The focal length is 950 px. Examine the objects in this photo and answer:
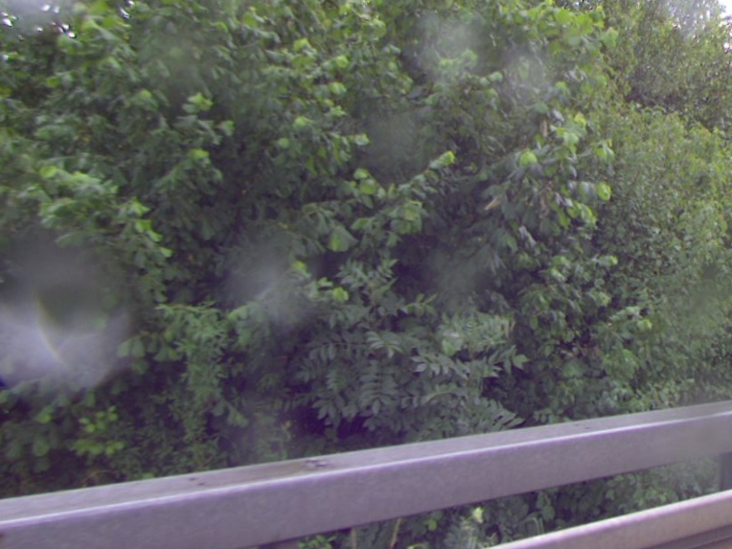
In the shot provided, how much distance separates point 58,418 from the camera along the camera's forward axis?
4.68 metres

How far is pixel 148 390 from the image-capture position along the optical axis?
4905 mm

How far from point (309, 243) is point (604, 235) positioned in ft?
7.00

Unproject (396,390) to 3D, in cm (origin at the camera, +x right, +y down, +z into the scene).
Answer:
(15, 52, 448)

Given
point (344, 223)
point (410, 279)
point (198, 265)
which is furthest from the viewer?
point (410, 279)

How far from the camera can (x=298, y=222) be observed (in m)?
4.75

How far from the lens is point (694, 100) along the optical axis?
8916 mm

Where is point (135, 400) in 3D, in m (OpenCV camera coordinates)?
(-1.12, 0.60, 4.91)

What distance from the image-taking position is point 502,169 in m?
5.15

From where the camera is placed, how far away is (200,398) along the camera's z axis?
5306 mm

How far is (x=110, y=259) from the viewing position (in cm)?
430

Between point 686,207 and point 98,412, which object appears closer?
point 98,412

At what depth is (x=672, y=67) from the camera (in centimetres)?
839

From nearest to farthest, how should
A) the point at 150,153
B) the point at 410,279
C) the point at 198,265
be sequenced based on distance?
the point at 150,153 → the point at 198,265 → the point at 410,279

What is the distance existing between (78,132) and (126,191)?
1.40ft

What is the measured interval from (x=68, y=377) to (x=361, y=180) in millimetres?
1775

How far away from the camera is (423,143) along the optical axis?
5.10m

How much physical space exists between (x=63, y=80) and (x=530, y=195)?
2.26 meters

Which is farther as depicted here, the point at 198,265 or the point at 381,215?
the point at 198,265

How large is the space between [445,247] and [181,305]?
1.60 metres

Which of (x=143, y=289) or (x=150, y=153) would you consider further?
(x=143, y=289)

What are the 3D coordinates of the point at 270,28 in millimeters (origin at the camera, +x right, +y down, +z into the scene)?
(-476, -1223, 5019)

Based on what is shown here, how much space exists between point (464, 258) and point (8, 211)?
87.1 inches
